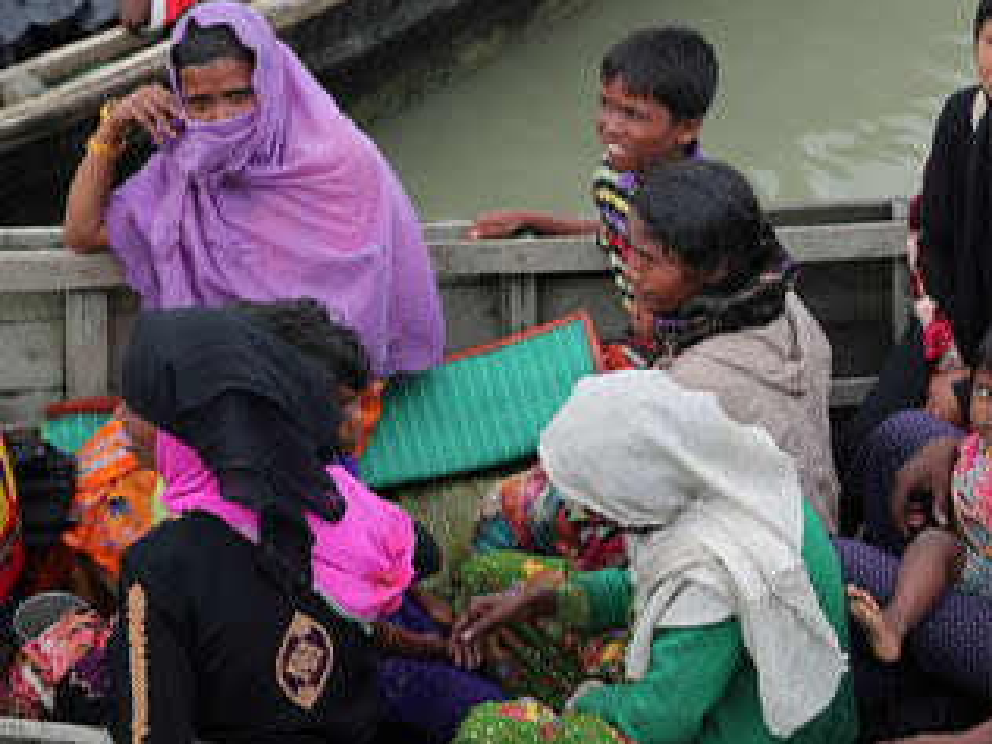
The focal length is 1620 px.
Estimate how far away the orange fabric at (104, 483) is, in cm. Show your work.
Endpoints: (113, 415), (113, 577)
True size ≈ 34.3 cm
Size in pixels = 577 − 415 = 162 px
Distance = focal length × true size ÷ size in pixels = 1620 × 34.3 ÷ 162 = 343.0 cm
